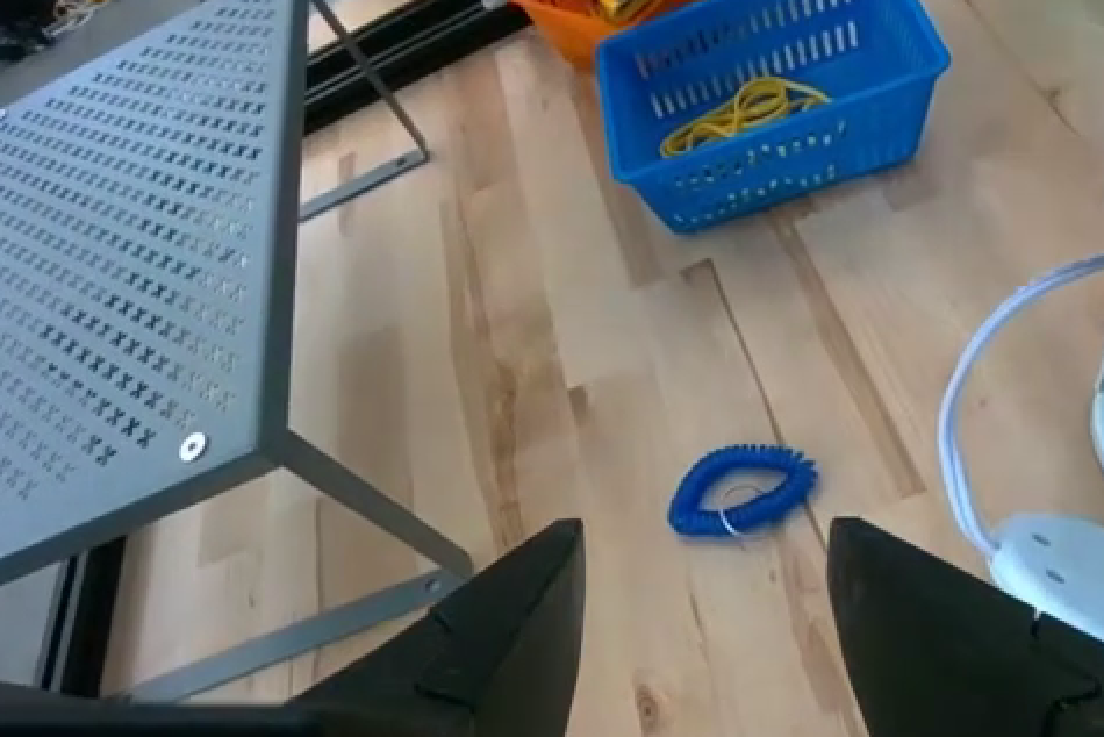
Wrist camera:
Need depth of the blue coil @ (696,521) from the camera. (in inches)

Approximately 12 in.

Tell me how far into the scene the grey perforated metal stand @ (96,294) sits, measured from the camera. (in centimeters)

Approximately 29 cm.

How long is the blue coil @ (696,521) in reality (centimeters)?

Approximately 5 cm.

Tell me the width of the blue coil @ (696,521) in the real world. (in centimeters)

Approximately 4 cm.

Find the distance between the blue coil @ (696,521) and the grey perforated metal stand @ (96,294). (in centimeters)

Approximately 25 cm.

